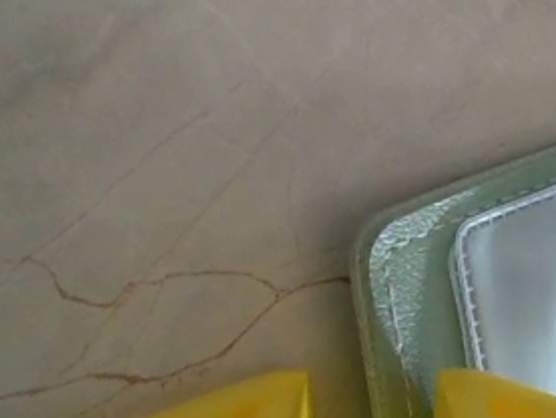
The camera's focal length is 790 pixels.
depth of the spot at (458, 234)
(in centimetres)

9.8cm

Depth of the spot at (43, 258) from the viewer in centimetres?

8.3cm

Compute the depth of the spot at (410, 330) in camera coordinates. (in centimetres)

9.9cm

What's the distance to the spot at (161, 308) from the camera position in centimetres?

8.9cm

How much distance separates the camera from the spot at (229, 51) in centimetres?

8.7cm

